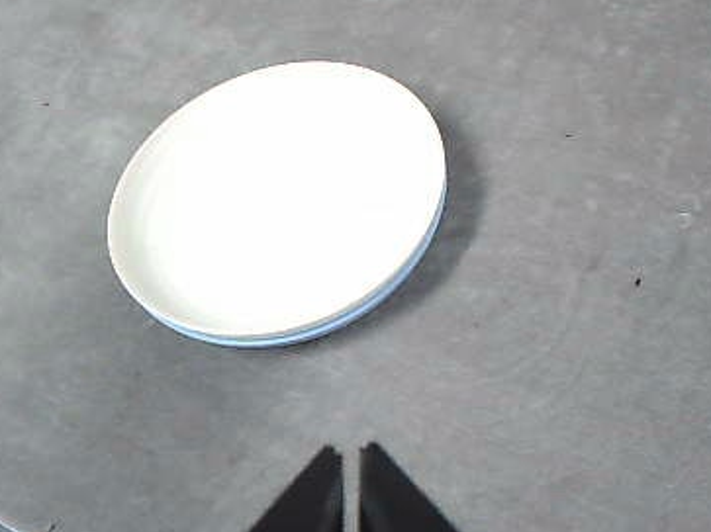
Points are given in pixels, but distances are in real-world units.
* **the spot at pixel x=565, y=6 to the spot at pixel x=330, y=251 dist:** 23.8 centimetres
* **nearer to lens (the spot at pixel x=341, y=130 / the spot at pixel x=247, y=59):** the spot at pixel x=341, y=130
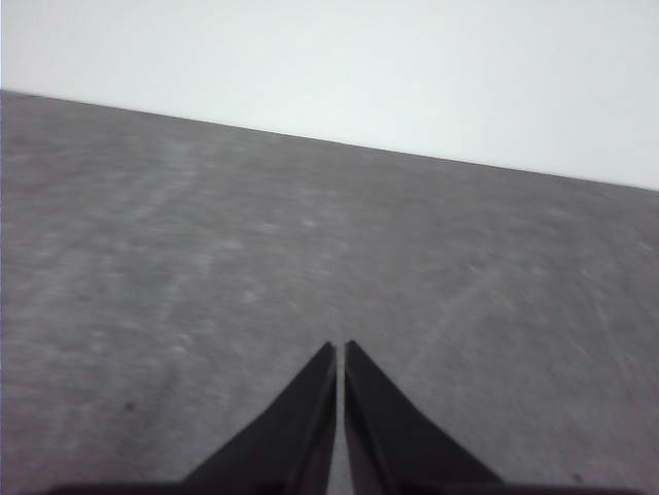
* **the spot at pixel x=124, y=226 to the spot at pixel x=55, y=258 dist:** 6.9 centimetres
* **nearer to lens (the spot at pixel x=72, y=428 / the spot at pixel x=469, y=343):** the spot at pixel x=72, y=428
